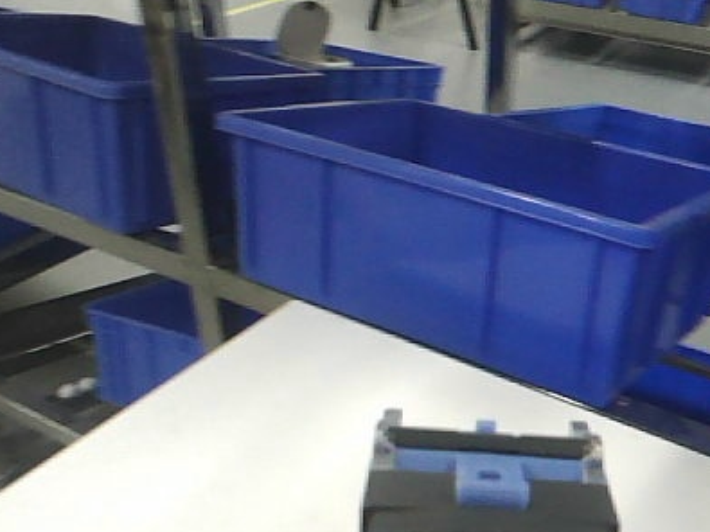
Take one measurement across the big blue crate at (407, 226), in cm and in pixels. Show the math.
Actual size ~ 46.9 cm
Edges: (240, 186), (689, 295)
Apparent size = sqrt((689 - 240)**2 + (295 - 186)**2) = 462 px
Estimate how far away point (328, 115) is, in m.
1.037
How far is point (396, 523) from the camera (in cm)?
10.3
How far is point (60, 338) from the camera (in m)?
1.713
